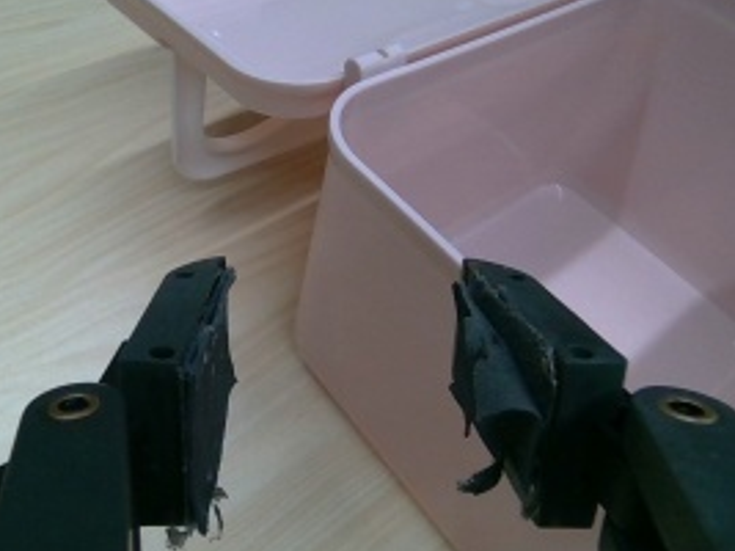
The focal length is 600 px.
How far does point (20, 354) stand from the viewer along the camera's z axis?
0.24m

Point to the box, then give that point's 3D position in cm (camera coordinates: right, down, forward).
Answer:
[593,238], at (12.5, -2.1, 35.2)

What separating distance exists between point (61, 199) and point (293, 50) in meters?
0.14

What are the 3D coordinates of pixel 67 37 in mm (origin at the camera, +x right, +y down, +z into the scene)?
(-192, -153, 361)

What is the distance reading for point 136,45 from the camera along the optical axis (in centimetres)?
37.1

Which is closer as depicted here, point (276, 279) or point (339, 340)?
point (339, 340)

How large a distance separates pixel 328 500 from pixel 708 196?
9.35 inches

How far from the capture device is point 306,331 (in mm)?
244

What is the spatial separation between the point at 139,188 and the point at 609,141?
0.25 metres

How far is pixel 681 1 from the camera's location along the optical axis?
0.28m

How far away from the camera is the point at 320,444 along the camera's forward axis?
0.808 ft

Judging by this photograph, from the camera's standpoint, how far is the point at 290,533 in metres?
0.22

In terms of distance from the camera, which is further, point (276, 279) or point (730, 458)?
point (276, 279)

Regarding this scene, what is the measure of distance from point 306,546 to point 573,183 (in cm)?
25.4

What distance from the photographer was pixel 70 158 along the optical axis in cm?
30.4

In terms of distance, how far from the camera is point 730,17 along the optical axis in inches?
10.93

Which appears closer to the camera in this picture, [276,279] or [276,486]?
[276,486]

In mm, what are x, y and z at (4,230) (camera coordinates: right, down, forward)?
(-176, -22, 270)
